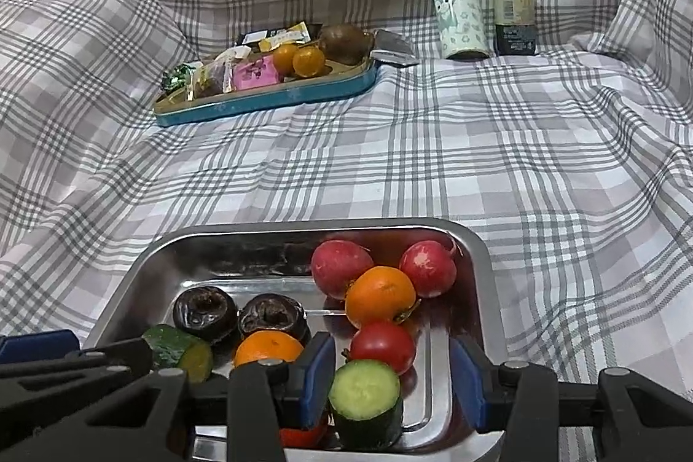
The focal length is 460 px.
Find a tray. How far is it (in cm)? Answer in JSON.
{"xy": [248, 258], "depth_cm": 33.1}
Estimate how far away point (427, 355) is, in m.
0.267
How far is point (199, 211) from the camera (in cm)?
38.2
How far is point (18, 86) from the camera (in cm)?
41.3
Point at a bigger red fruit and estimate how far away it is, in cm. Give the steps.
Pixel: (384, 342)
Endpoints: (354, 336), (414, 354)
Apparent size = sqrt((414 - 354)^2 + (354 - 336)^2) = 63 px
Real size: about 3.6 cm
Distance = focal length * real size / apparent size = 460 * 3.6 / 63 = 26.3 cm
